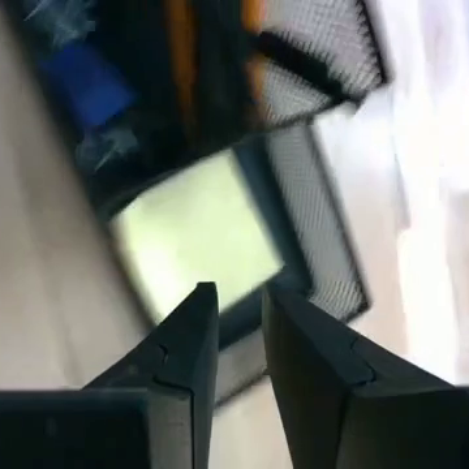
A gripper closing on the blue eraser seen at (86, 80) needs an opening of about 2.7 centimetres.
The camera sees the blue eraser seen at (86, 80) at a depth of 19.5 centimetres.
